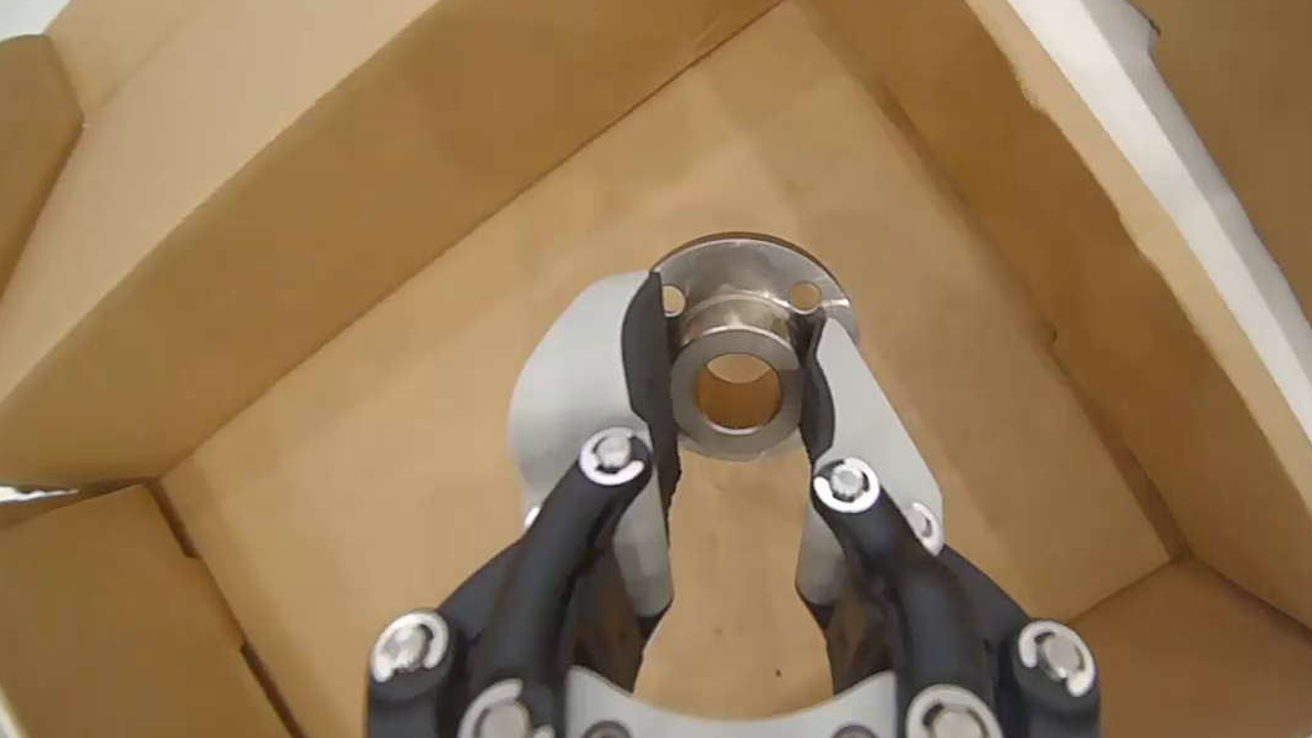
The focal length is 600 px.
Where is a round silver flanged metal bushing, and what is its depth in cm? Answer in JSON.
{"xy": [749, 300], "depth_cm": 12.7}
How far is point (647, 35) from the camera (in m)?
0.166
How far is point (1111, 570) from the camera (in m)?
0.168
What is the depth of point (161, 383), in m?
0.181
